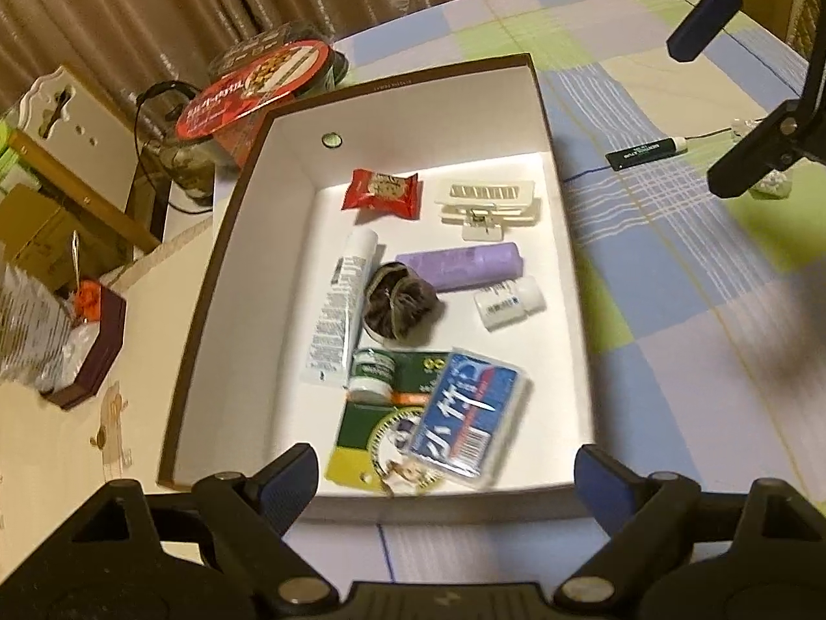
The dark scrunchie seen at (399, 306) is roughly 4.8 cm across.
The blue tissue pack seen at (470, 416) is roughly 5.5 cm across.
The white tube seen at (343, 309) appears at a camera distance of 39.0 cm.
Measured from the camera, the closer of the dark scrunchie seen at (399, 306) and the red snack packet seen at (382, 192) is the dark scrunchie.
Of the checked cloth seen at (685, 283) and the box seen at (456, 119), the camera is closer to the checked cloth.
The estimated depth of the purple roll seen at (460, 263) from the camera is 37.9 cm.
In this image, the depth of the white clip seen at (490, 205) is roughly 39.5 cm.
